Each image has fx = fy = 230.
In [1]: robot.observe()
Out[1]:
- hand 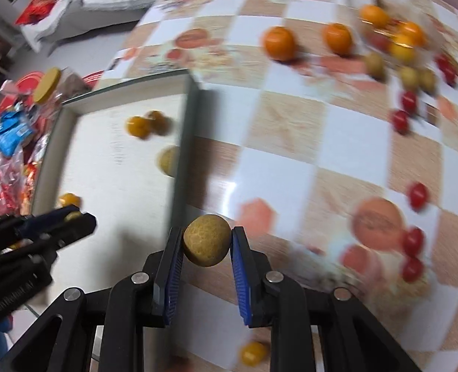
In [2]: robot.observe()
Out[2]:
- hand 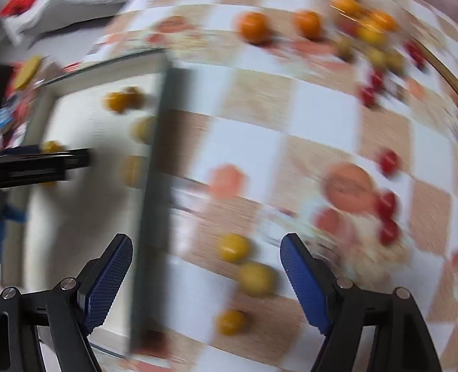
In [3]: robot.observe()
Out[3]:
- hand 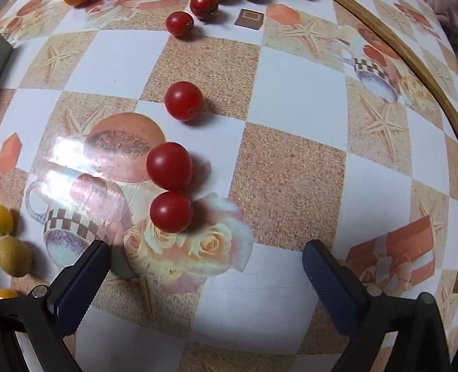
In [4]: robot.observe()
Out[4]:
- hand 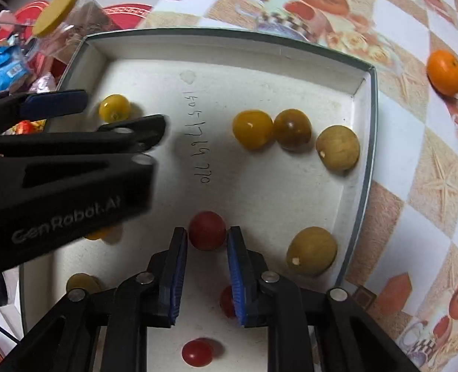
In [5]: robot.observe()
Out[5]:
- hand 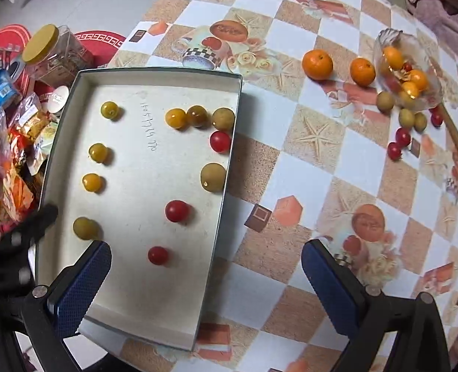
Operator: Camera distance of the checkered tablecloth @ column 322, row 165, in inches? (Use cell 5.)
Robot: 9.4in.
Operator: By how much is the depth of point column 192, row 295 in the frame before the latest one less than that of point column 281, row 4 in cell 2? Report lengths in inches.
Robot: 4.2in.
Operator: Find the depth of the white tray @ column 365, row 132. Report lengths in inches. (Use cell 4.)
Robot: 4.3in.
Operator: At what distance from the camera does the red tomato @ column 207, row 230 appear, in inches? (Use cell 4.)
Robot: 4.6in.
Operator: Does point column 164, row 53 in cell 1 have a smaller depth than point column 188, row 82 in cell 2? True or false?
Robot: False.
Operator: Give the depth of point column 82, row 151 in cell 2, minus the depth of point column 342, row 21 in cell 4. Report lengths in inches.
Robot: 2.2in.
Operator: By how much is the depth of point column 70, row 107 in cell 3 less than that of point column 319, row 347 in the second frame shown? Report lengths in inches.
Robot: 0.8in.
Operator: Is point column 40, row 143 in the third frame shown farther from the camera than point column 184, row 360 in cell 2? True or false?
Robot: False.
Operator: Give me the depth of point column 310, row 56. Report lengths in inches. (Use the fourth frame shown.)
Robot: 4.5in.
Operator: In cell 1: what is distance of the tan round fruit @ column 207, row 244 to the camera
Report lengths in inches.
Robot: 4.2in.
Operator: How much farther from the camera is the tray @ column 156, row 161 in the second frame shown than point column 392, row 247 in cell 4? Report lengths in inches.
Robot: 3.0in.
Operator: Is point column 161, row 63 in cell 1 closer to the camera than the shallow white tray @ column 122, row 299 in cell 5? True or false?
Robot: False.
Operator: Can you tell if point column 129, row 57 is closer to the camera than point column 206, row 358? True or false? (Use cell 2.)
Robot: False.
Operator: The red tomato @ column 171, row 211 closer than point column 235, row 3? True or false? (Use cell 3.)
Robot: True.
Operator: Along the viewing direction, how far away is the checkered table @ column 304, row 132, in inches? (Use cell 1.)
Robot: 7.5in.
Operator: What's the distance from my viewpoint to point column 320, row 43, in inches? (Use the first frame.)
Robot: 8.2in.
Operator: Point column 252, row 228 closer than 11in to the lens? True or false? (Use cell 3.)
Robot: True.
